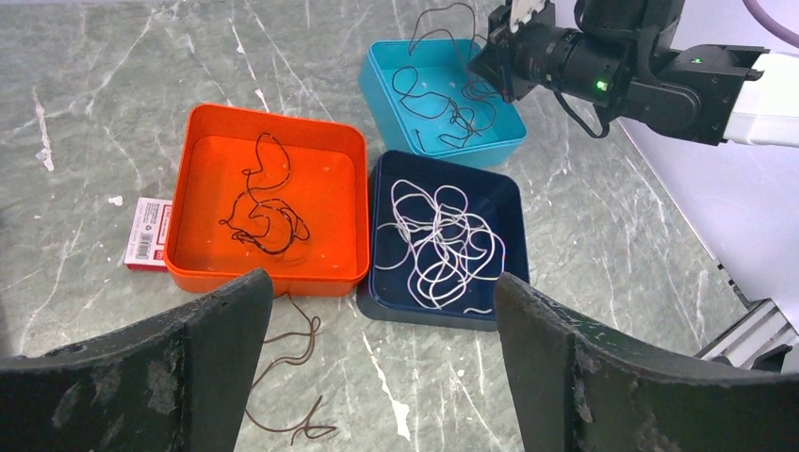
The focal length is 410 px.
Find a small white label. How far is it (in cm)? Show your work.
Location: (154, 209)
Endpoints: (144, 269), (151, 198)
Span in the image = √((151 - 144)² + (269 - 198)²) = 71 px
Actual span ≈ 7.1 cm
Distance = focal length · actual span / span in the image = 410 · 7.1 / 71 = 41.0 cm
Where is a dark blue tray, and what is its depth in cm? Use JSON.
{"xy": [495, 204], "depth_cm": 53.8}
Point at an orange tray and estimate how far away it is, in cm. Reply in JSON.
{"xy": [325, 193], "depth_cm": 47.9}
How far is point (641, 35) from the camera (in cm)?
32.3
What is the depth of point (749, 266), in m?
0.682
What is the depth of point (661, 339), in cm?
56.7
